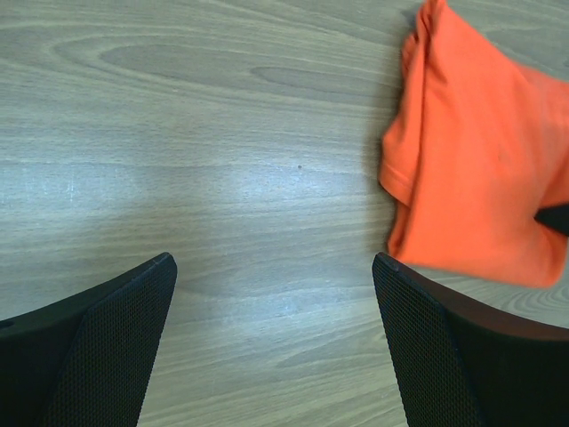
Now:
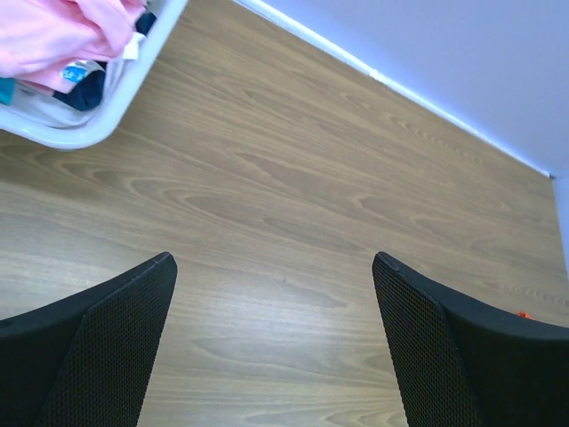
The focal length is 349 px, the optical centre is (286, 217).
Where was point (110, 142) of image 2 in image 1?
out of view
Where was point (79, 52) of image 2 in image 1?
out of view
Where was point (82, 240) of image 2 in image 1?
out of view
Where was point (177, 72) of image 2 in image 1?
out of view
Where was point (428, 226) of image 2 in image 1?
[507, 41]
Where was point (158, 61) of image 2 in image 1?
out of view
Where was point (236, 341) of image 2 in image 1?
[242, 271]
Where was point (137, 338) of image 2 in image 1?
on the gripper
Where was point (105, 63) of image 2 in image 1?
out of view
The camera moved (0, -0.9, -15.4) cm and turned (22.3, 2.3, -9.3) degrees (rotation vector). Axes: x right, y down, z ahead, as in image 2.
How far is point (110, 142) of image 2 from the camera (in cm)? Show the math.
Match in image 1: out of view, so can't triangulate
Estimated depth: about 36.1 cm
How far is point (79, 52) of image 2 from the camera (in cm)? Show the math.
Match in image 1: out of view, so can't triangulate
Estimated depth: about 25.9 cm
